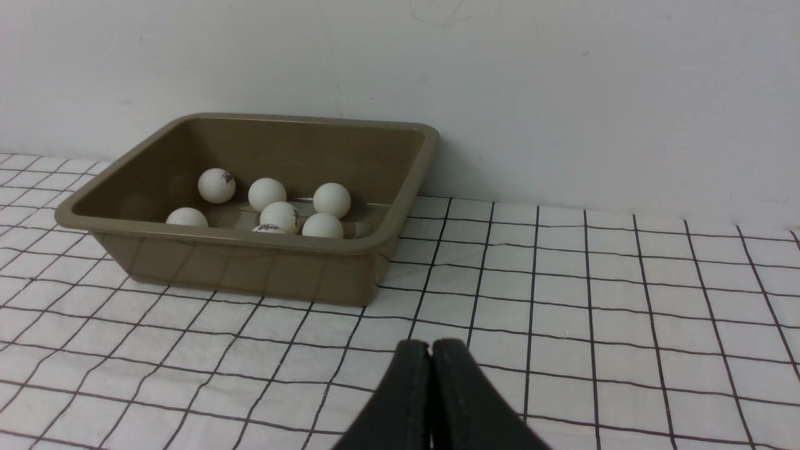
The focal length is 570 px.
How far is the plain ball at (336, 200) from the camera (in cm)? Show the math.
Actual size ~ 3.8 cm
Opposite edges: (314, 194), (350, 204)
Size in pixels = sqrt((350 - 314)**2 + (204 - 194)**2) = 37 px
Depth = focal length * actual size / size in pixels = 570 * 3.8 / 37 = 58.5 cm
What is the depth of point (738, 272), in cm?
51.4
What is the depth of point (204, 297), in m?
0.52
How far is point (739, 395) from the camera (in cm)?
40.3
